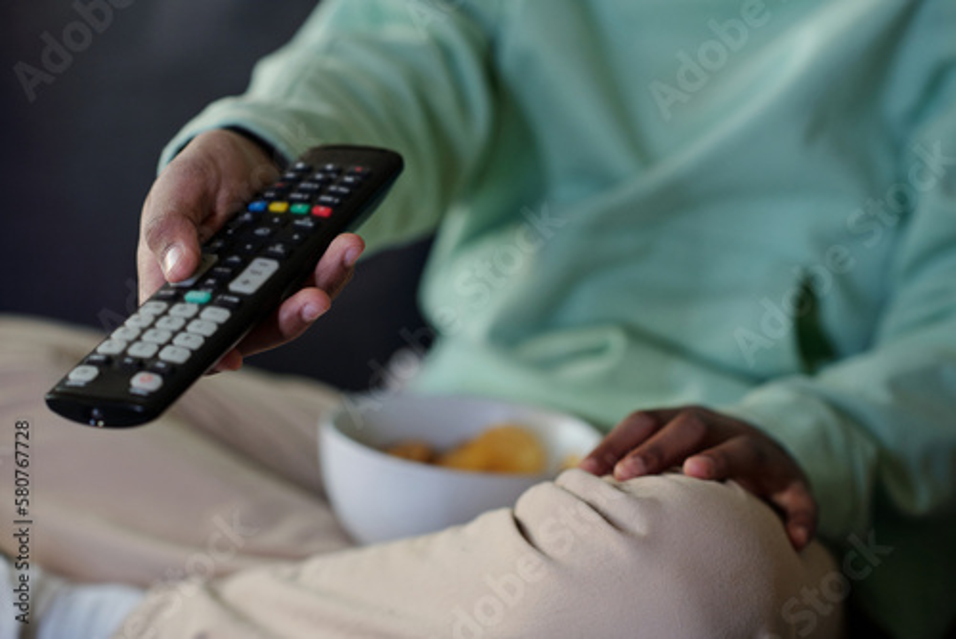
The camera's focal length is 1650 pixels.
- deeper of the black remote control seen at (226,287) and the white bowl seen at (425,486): the white bowl
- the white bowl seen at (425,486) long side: 14.9 centimeters
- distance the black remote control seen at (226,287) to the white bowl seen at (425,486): 22.3 centimeters
